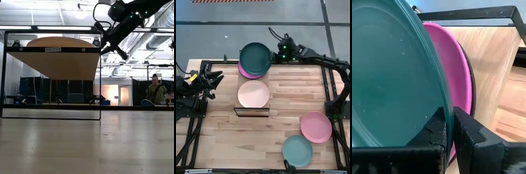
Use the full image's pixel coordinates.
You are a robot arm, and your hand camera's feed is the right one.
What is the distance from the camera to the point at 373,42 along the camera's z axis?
131 mm

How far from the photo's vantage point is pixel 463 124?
3.05 inches

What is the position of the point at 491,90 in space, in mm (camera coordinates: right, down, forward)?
(54, 4, 165)

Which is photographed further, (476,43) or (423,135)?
(476,43)

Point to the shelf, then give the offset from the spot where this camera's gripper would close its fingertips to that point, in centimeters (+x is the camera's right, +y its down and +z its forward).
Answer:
[488, 62], offset (4.7, -4.5, 6.3)

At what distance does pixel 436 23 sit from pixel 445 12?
3.1 centimetres

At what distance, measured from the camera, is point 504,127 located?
0.288 meters

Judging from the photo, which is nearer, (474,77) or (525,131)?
(474,77)

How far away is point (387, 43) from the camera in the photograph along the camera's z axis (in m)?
0.122

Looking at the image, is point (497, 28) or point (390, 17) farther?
point (497, 28)

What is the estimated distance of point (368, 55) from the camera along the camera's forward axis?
0.463ft

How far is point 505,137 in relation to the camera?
28.3 cm

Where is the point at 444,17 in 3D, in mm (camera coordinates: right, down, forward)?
(6, -81, 182)

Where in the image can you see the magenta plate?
[456,72]

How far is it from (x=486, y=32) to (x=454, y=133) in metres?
0.136

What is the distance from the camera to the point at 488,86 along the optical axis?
0.547 feet

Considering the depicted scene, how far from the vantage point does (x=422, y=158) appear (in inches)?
1.39

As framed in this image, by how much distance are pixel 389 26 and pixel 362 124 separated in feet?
0.391

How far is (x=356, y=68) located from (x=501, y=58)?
0.493ft
